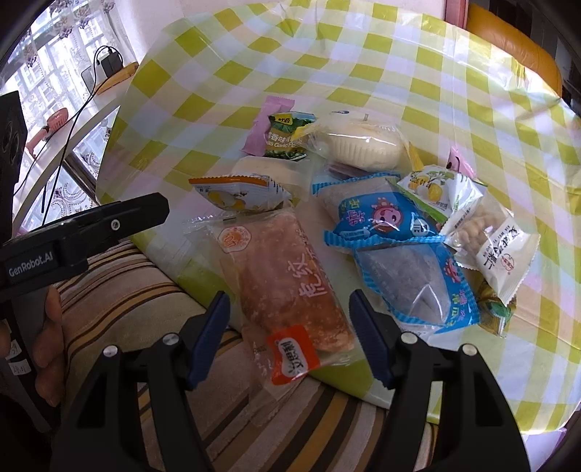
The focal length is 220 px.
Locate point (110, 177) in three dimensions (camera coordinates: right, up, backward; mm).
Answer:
(-282, 97, -258)

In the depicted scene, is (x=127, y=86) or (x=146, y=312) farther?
(x=127, y=86)

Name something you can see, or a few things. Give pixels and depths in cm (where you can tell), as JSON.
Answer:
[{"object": "pink bar", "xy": [263, 127], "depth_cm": 21.6}, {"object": "long orange bread packet", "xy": [290, 268], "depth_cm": 11.4}, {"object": "green pea packet", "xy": [286, 138]}]

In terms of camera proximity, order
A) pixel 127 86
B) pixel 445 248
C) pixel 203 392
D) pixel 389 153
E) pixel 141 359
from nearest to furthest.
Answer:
pixel 141 359, pixel 203 392, pixel 445 248, pixel 389 153, pixel 127 86

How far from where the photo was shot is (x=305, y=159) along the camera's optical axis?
20.2 cm

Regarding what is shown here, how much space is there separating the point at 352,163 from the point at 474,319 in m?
0.16

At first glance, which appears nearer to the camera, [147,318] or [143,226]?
[143,226]

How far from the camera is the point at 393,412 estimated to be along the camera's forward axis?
0.04m

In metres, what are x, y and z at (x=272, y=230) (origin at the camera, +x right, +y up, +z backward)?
(-0.010, 0.005, -0.129)

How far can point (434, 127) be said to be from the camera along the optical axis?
0.23 meters

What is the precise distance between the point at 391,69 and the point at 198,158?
37.8 cm

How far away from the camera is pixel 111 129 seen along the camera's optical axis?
243 millimetres

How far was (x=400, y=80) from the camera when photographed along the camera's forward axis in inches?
11.30

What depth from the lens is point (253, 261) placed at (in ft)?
0.39

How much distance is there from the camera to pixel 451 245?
0.12 m

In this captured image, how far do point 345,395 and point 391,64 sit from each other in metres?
0.50

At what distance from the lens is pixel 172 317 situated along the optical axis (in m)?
0.13

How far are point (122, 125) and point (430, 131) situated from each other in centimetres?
45.9
